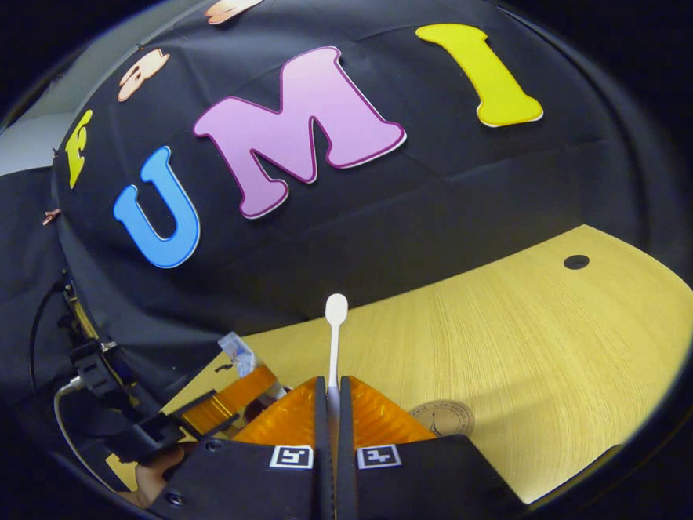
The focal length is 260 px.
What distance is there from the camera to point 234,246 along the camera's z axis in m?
0.525

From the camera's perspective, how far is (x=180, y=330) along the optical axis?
0.675 meters

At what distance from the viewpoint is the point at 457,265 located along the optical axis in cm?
48.8

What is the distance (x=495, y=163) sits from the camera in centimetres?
37.7

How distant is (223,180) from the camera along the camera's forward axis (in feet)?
1.488

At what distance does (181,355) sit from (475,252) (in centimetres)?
100.1

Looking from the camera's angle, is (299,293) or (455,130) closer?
(455,130)

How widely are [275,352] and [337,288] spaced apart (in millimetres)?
221

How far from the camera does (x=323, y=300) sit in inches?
22.60

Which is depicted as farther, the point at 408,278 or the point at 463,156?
the point at 408,278

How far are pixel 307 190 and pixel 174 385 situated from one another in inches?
41.00

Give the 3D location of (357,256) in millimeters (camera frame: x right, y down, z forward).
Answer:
(22, -7, 506)

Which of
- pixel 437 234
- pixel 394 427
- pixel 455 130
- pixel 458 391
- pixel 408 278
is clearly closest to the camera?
pixel 394 427

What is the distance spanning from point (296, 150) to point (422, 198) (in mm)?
251

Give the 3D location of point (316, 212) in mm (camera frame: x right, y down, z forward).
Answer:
(-57, -102, 471)

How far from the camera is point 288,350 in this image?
512mm

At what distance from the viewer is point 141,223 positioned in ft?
1.675

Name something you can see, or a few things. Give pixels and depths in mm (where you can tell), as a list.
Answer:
- coaster [447, 416]: 202 mm
- toothbrush [334, 343]
